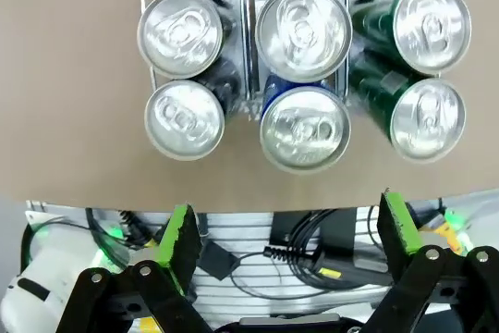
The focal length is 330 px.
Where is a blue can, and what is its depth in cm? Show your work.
Pixel: (304, 119)
Endpoints: (300, 173), (310, 83)
Apparent span = √((310 - 300)² + (173 - 83)²) = 91 px
Actual span ≈ 5.3 cm
Depth = focal length · actual span / apparent span = 330 · 5.3 / 91 = 19.2 cm
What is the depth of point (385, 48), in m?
0.200
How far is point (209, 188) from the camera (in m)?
0.367
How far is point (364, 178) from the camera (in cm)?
36.0
